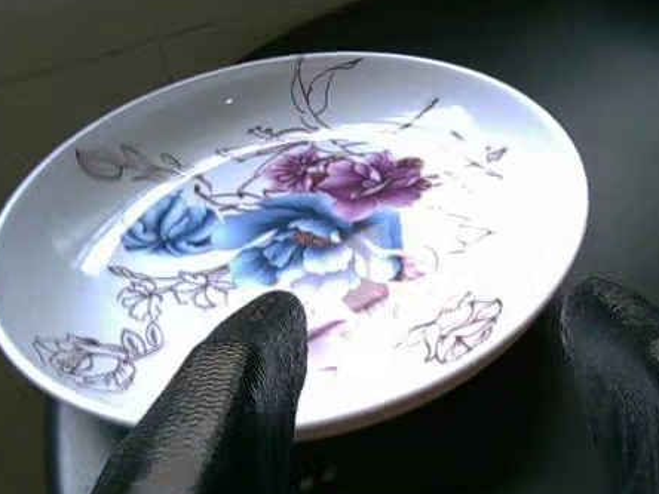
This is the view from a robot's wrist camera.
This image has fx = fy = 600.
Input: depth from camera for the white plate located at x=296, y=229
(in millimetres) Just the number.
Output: 248
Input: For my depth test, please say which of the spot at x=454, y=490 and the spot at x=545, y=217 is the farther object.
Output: spot at x=545, y=217
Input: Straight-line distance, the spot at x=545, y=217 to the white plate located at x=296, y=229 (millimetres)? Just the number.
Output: 98
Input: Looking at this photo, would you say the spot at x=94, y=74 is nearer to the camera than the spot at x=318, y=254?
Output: no
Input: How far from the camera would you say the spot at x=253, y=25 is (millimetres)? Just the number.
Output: 445
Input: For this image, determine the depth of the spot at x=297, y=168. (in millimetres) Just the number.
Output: 280
